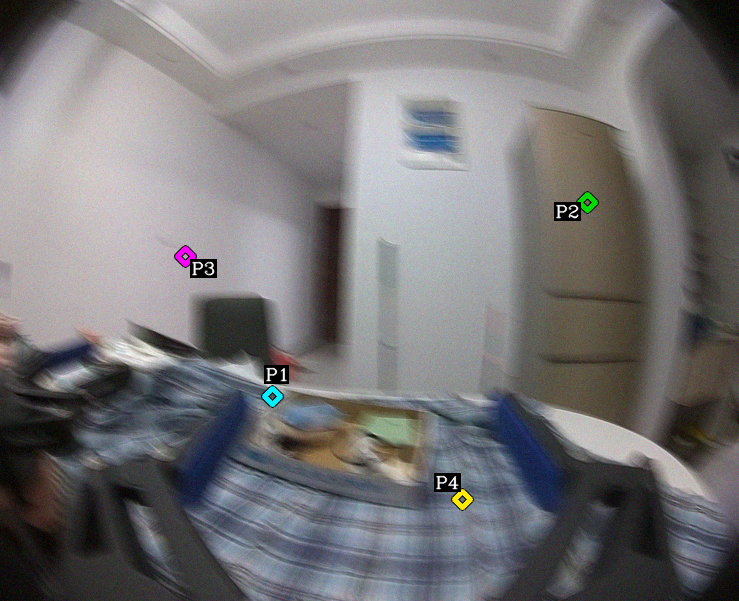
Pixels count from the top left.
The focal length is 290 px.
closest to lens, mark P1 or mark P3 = mark P1
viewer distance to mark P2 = 81.8cm
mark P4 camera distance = 24.3cm
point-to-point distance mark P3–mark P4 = 222.5cm
